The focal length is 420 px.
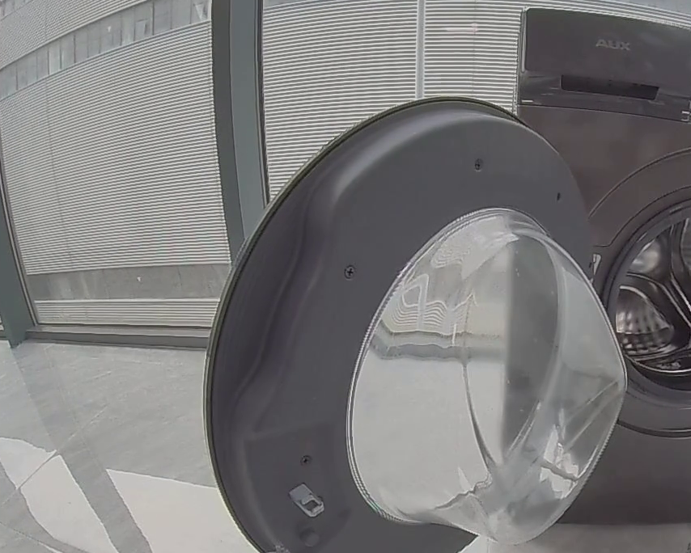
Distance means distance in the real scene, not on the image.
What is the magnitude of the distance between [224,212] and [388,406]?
1.20 meters

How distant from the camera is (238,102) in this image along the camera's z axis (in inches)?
50.37

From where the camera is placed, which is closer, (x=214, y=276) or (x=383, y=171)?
(x=383, y=171)

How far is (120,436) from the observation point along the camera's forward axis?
1137 mm

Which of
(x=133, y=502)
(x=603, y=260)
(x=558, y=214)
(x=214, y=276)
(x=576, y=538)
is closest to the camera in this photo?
(x=558, y=214)

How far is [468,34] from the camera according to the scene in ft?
3.65

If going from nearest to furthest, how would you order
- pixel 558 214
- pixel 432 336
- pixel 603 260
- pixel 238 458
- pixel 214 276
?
1. pixel 238 458
2. pixel 432 336
3. pixel 558 214
4. pixel 603 260
5. pixel 214 276

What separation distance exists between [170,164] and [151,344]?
699 mm

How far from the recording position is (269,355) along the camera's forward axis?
24.4 centimetres

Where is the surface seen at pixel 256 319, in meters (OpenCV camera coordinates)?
(-0.051, 0.024, 0.245)

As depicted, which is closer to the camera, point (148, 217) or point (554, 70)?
point (554, 70)

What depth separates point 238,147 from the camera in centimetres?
130.0

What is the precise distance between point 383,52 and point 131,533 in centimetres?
136.8

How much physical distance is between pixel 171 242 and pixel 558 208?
1.49 metres

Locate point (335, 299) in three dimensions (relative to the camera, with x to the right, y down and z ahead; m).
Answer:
(-0.006, 0.013, 0.252)

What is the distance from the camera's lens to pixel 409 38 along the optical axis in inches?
46.15

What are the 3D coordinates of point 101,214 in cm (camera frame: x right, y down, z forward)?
(-98.2, -26.3, 167.4)

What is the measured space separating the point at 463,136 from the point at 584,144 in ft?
0.89

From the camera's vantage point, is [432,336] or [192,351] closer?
[432,336]

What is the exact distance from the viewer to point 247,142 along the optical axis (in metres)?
1.34

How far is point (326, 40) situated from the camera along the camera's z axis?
4.105ft

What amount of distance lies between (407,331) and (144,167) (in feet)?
5.09

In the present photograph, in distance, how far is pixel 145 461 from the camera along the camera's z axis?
3.335 feet
